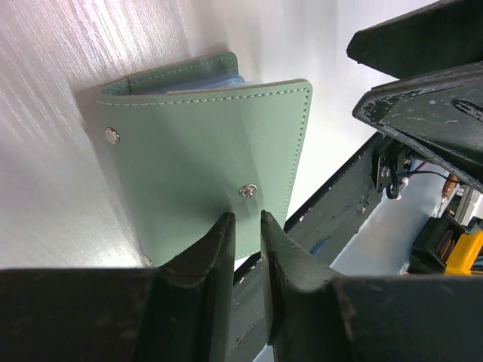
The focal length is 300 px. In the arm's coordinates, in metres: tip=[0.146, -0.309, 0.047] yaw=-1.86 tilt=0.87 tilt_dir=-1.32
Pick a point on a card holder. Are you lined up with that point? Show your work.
Card holder: pixel (192, 151)
Where the gripper would land if it went straight down: (246, 219)
Error right in the image ~ -0.025 m
Error up in the image ~ 0.043 m
Image right, in the arm's axes = (cos(yaw), sin(yaw)) = (cos(-1.86), sin(-1.86)) = (-0.285, -0.958)
Image up, in the arm's axes = (-sin(yaw), cos(yaw)) = (0.958, -0.285)
Move = error right * image right + error up * image up = -0.025 * (-0.285, -0.958) + 0.043 * (0.958, -0.285) = (0.048, 0.012) m
Goal = tip + move = (0.146, -0.309) + (0.048, 0.012) = (0.194, -0.297) m
Distance to move = sqrt(0.048**2 + 0.012**2) = 0.049 m
Lined up (within 0.02 m)? 0.049 >= 0.02, so no
